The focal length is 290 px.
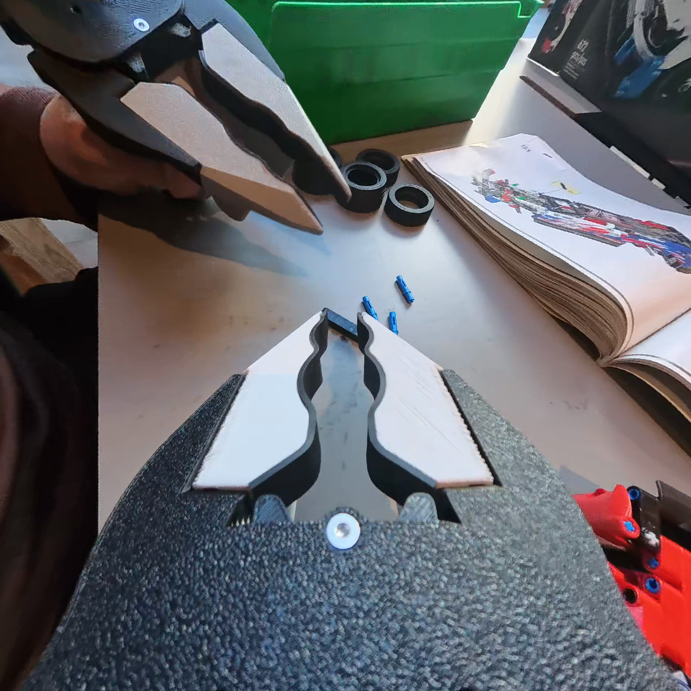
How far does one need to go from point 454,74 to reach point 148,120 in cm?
32.1

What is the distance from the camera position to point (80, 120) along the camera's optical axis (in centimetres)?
15.7

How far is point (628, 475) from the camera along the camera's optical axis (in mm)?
174

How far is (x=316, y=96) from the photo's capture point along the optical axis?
25.6 centimetres

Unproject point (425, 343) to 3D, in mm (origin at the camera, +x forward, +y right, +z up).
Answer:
(203, 56, 1)

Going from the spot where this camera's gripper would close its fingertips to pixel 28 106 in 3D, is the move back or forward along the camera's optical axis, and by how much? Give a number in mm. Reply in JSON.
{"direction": "forward", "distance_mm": 26}

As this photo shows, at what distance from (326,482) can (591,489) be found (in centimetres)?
15.3

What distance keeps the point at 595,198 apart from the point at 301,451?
38.7cm

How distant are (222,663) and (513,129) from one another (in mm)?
520

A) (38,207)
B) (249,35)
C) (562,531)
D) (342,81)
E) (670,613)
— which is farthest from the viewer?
(342,81)

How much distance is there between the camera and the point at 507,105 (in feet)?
1.33

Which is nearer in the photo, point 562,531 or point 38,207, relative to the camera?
point 562,531

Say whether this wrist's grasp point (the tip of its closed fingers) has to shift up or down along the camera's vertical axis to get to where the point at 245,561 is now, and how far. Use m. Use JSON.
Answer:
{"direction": "down", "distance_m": 0.049}

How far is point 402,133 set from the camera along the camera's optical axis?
336mm

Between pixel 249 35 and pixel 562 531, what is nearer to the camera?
pixel 562 531

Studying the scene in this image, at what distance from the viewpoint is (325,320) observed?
0.435 feet

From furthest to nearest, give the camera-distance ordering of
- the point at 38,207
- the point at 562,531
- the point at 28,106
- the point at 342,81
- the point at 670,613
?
the point at 342,81
the point at 38,207
the point at 28,106
the point at 670,613
the point at 562,531

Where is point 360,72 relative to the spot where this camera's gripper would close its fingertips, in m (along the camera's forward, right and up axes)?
(0.103, 0.013, 0.227)

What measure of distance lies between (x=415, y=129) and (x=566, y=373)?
31.7cm

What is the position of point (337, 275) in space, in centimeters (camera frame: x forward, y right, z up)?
(22.3, -0.6, 5.4)

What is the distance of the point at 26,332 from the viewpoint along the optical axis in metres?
0.24

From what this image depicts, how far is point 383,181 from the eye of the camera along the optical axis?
0.25m

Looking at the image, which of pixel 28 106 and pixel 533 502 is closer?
pixel 533 502

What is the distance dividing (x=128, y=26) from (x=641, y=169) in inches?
21.28

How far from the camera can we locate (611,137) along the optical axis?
0.40 m

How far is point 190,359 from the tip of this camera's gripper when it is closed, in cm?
10.0

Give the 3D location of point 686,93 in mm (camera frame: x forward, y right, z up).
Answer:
(353, 415, 307)
